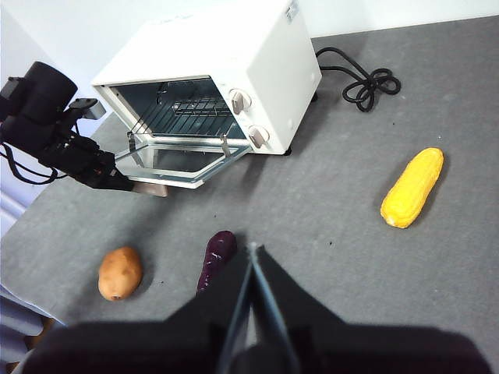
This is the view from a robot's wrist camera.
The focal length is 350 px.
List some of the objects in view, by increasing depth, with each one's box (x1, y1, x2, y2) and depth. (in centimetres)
1. yellow corn: [380, 148, 444, 228]; 44.6 cm
2. purple eggplant: [196, 231, 237, 293]; 51.2 cm
3. brown potato: [98, 247, 143, 301]; 54.6 cm
4. white toaster oven: [93, 0, 321, 188]; 73.4 cm

